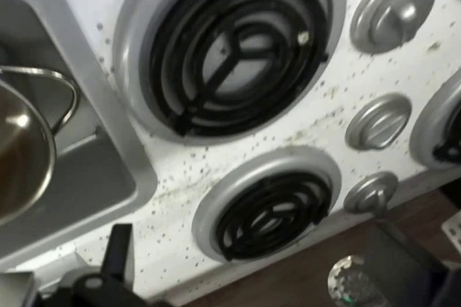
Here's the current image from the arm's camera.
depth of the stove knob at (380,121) Close to 31.6 cm.
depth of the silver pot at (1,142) Close to 26.9 cm.
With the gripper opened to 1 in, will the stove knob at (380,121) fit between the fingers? no
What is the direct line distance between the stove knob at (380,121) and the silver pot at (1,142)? Close to 26.3 cm.
